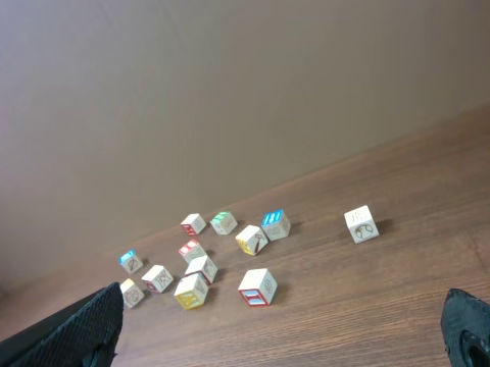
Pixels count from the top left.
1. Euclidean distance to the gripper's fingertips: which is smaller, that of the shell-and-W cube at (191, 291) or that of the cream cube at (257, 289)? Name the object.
The cream cube
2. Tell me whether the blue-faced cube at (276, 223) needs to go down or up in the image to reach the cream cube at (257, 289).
Down
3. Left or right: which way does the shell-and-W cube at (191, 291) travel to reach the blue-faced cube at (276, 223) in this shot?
Right
